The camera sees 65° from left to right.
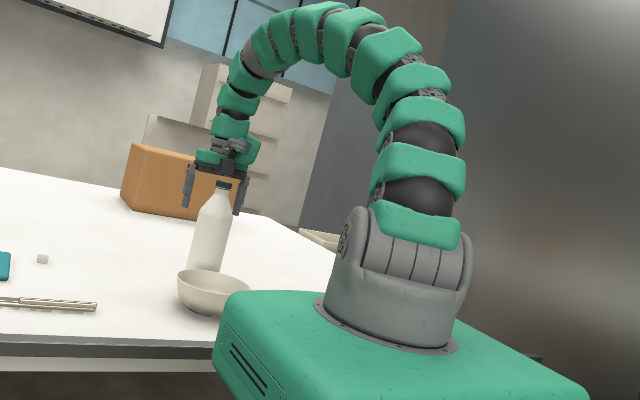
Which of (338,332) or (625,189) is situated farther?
(625,189)

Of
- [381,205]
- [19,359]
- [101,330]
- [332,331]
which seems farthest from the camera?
[101,330]

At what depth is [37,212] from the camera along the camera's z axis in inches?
67.99

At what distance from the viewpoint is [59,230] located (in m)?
1.571

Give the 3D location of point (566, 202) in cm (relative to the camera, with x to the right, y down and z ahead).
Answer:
(114.5, 1.2, 233.2)

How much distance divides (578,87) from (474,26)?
876 mm

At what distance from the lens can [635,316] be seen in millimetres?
1999

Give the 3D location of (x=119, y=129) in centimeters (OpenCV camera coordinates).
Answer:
(-292.1, -102.7, 731.2)

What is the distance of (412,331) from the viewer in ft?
1.824

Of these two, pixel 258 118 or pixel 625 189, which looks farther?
pixel 258 118

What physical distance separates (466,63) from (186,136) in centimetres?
331.5

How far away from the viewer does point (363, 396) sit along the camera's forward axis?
41.1cm

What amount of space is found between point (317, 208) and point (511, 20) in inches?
82.68

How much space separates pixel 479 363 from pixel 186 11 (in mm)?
7548

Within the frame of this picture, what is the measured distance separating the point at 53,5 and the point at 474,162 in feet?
19.098

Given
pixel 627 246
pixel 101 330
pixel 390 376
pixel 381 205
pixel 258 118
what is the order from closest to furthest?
pixel 390 376 < pixel 381 205 < pixel 101 330 < pixel 627 246 < pixel 258 118

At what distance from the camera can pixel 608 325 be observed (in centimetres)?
207.8

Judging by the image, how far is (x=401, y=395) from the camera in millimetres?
433

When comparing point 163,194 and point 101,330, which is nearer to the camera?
point 101,330

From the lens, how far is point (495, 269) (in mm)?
2589

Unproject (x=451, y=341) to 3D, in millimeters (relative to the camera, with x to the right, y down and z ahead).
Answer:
(163, 176, 624)

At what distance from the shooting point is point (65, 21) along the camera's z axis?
264.57 inches

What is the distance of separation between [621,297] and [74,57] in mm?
7039
